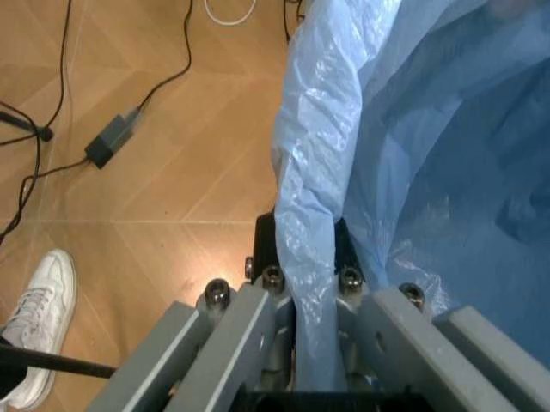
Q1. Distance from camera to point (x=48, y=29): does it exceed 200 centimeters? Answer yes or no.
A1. No.

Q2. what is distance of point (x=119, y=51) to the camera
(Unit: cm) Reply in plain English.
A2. Point (x=119, y=51) appears at a camera distance of 90.8 centimeters.

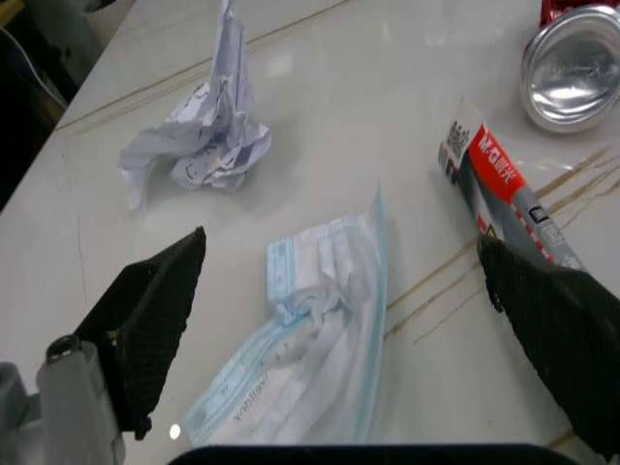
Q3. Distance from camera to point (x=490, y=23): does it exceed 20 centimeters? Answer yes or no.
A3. Yes.

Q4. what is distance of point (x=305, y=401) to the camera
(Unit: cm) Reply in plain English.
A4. Point (x=305, y=401) appears at a camera distance of 15.5 centimeters.

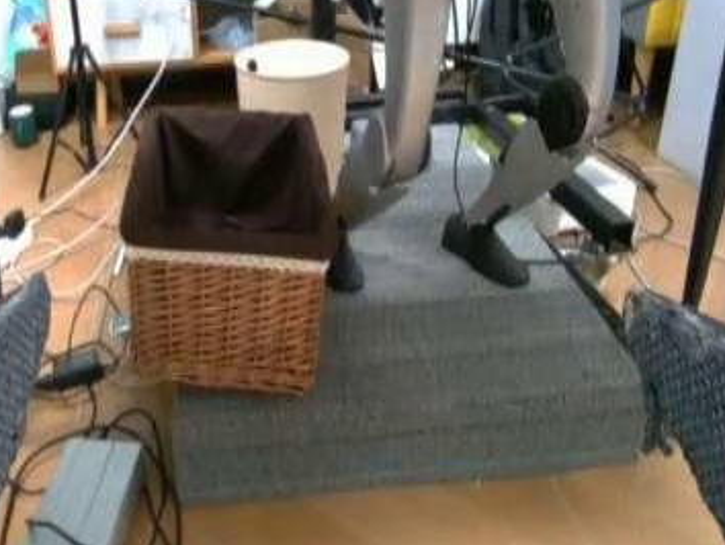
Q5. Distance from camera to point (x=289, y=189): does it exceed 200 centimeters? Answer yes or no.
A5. No.

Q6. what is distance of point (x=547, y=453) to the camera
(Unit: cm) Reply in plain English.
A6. Point (x=547, y=453) appears at a camera distance of 111.8 centimeters.

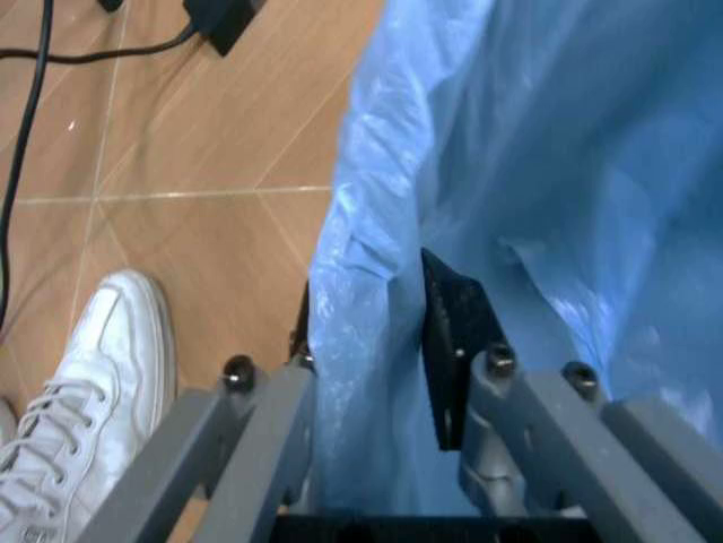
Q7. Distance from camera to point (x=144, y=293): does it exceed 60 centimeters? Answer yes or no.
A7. No.

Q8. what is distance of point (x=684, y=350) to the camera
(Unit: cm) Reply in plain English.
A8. Point (x=684, y=350) appears at a camera distance of 20.5 centimeters.

